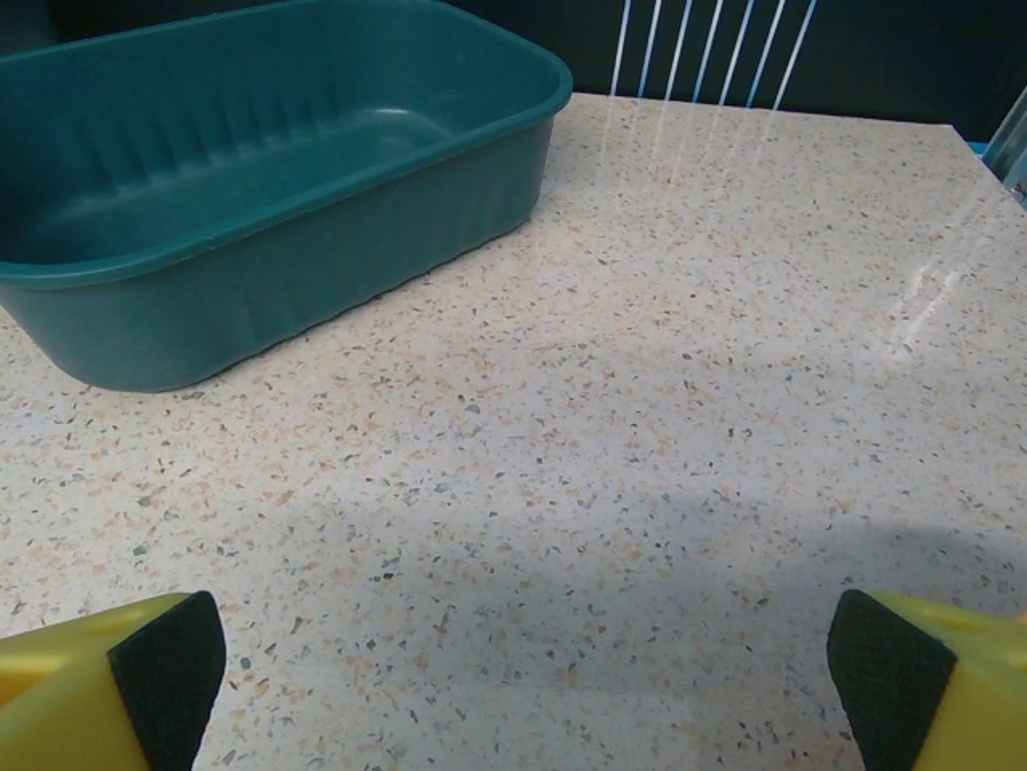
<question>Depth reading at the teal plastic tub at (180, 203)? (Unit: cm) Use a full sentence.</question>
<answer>The camera sees the teal plastic tub at (180, 203) at a depth of 29.6 centimetres.</answer>
